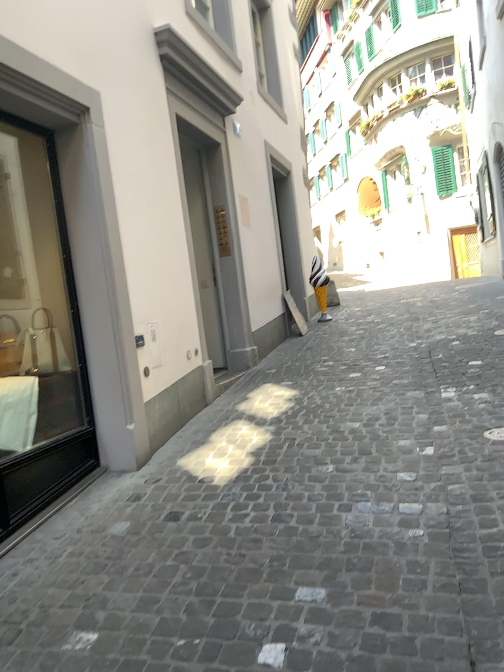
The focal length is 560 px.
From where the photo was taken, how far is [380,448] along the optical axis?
124 inches

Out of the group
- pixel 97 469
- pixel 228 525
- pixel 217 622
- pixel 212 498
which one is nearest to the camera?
pixel 217 622

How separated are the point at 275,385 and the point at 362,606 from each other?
2999 mm

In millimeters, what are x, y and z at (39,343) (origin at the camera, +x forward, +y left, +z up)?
(3488, 1329, -61)

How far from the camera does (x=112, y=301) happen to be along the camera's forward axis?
335cm

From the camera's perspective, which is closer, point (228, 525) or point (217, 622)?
point (217, 622)

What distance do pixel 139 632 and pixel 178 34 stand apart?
4.33 metres

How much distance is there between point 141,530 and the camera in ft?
8.52

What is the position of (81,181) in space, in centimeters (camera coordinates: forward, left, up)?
(332, 102, 91)

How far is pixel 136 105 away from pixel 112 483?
2.53 meters

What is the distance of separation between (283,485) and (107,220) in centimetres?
184

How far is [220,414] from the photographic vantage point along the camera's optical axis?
420 centimetres

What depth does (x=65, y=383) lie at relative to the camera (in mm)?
3324

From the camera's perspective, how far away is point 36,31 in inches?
114

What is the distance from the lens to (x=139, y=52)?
3.97m

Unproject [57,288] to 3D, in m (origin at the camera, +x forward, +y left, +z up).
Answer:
(3.52, 1.23, 0.28)

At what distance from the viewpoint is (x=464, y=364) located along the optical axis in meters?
4.49

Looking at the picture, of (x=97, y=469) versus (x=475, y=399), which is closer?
(x=97, y=469)

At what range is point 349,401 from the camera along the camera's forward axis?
4113 millimetres

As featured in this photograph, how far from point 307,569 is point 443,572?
1.63ft

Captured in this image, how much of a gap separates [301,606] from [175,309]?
2.62 metres

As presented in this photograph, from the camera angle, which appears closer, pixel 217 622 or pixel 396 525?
pixel 217 622

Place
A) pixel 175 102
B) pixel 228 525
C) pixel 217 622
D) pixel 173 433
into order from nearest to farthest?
1. pixel 217 622
2. pixel 228 525
3. pixel 173 433
4. pixel 175 102
